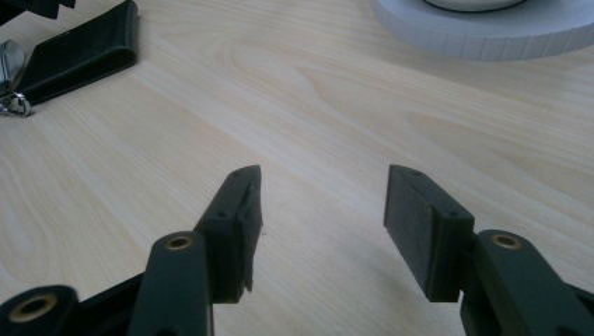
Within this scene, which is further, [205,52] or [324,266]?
[205,52]

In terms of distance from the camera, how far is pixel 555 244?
119 millimetres

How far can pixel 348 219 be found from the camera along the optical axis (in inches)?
5.73

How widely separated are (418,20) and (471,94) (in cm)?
6.2

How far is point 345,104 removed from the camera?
18.6 cm

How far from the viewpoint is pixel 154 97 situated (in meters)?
0.24

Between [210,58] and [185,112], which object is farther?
[210,58]

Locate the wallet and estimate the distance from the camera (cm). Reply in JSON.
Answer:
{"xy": [76, 48], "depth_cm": 28.0}

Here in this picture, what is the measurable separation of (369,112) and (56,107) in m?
0.27

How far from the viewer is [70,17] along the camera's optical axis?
0.36m

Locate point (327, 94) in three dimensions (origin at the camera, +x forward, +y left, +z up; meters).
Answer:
(0.194, -0.020, 0.047)

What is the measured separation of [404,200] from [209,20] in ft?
0.89

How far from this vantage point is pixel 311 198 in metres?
0.16

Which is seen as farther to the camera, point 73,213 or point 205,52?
point 205,52

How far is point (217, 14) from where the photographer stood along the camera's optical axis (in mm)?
286

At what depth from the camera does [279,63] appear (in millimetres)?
223

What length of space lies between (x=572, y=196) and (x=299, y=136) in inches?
5.13

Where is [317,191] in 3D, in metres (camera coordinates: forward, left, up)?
(0.158, -0.011, -0.012)
